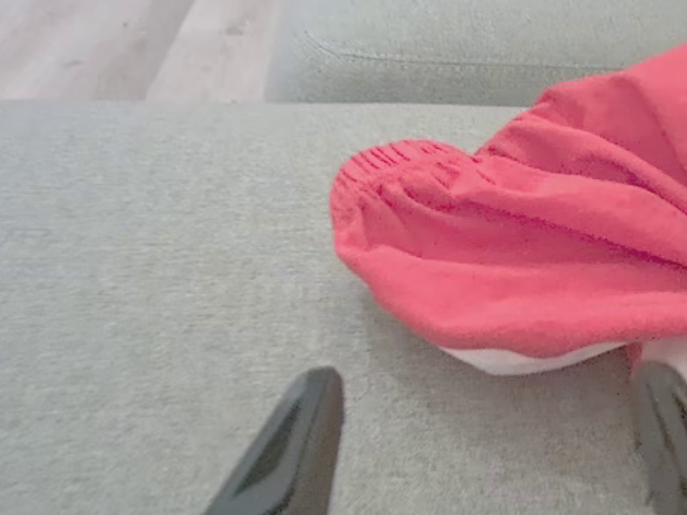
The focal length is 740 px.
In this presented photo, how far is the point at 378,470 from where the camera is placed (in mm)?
206

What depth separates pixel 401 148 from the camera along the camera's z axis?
0.25 metres

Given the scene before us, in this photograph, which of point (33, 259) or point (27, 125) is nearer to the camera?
point (33, 259)

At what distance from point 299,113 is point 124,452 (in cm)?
23.8

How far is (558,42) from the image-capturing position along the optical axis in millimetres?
581

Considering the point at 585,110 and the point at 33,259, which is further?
the point at 33,259

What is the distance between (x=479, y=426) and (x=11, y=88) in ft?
4.22

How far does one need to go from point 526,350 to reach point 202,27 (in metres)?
1.46

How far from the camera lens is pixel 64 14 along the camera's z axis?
1602 millimetres

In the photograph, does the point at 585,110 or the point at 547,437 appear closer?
the point at 547,437

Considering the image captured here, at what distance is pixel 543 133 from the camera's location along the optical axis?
267 mm

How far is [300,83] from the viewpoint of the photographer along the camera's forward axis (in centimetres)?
61.1

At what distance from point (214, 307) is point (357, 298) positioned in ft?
0.16

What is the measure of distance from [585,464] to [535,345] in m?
0.04

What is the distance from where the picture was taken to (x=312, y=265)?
0.28m

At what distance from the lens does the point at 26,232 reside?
0.32 meters

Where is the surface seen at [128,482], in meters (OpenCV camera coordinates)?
(-0.058, 0.062, 0.211)

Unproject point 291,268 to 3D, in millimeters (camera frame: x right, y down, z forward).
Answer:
(-18, 5, 284)

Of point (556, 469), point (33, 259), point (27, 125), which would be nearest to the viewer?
point (556, 469)

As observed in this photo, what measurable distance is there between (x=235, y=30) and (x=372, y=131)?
1226 mm

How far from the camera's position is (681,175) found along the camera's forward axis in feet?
0.80

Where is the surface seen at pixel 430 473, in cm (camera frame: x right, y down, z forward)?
(2.4, 6.1, 20.4)

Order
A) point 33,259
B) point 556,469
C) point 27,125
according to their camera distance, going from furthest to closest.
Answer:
point 27,125 > point 33,259 > point 556,469
